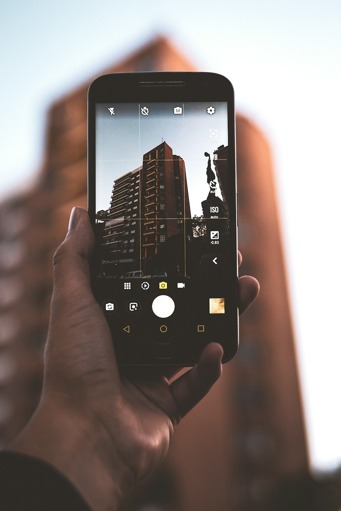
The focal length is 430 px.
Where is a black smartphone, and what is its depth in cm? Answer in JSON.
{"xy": [163, 213], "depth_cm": 22.0}
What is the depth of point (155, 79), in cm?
22.5
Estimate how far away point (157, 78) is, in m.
0.225
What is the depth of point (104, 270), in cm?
21.8
